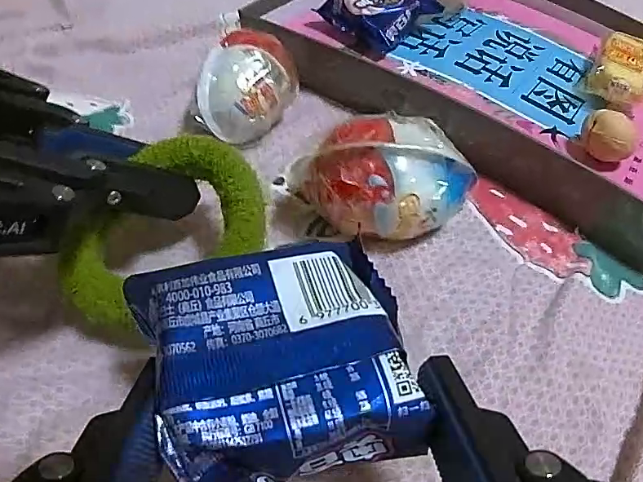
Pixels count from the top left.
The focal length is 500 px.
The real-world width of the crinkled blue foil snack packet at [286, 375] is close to 5.5 cm.
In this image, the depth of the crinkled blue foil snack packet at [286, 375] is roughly 10.0 cm.
